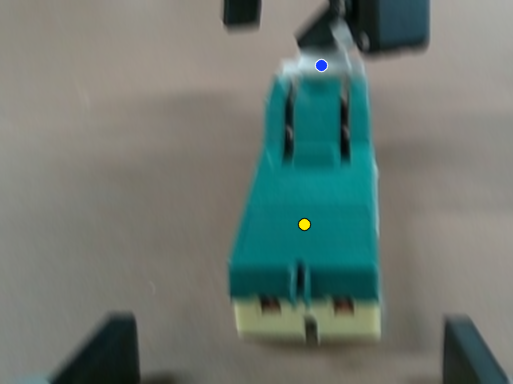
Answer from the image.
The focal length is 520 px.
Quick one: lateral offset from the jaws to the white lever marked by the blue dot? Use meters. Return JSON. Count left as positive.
{"left_m": -0.010}
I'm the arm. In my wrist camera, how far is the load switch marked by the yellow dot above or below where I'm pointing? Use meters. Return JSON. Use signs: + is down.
{"down_m": -0.039}
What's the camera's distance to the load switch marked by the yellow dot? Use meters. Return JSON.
{"value_m": 0.161}
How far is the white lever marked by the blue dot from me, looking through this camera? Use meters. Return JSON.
{"value_m": 0.237}
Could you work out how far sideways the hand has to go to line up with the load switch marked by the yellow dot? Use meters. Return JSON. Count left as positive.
{"left_m": -0.005}
